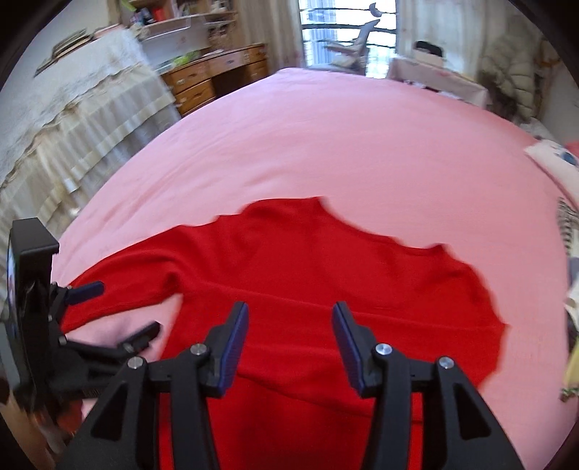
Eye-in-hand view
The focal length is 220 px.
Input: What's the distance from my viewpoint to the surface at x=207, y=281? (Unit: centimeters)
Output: About 26.8 centimeters
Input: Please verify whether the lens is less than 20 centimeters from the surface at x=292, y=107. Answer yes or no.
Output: No
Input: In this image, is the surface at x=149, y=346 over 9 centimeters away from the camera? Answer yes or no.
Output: Yes
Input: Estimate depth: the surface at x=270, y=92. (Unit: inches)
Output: About 27.1 inches
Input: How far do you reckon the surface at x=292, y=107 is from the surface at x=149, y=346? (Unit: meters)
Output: About 0.661 meters
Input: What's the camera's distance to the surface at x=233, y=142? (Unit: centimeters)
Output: About 45.8 centimeters
